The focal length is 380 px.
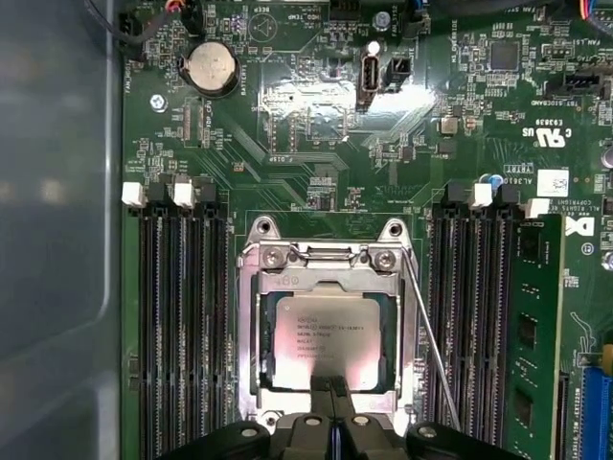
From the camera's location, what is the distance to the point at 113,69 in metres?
0.16

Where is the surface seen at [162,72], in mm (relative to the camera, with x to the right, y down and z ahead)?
(-62, -70, 162)

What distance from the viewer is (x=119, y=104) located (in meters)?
0.16

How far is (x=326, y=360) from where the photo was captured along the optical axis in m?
0.15

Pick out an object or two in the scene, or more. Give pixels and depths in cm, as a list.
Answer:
- green circuit board [287, 124]: 16.1 cm

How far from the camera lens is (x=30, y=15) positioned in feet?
0.38

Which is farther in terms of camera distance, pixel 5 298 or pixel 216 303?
pixel 216 303

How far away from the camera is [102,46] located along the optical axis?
15.1 cm

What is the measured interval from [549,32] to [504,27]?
0.061ft

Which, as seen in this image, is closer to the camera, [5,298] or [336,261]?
[5,298]

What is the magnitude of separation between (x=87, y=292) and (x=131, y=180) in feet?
0.17

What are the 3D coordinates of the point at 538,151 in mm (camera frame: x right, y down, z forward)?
(98, -35, 159)

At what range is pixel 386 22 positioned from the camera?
0.516 ft

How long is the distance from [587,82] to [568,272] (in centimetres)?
7.8

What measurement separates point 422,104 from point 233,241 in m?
0.10

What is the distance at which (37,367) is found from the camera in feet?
0.40

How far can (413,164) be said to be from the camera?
0.526ft
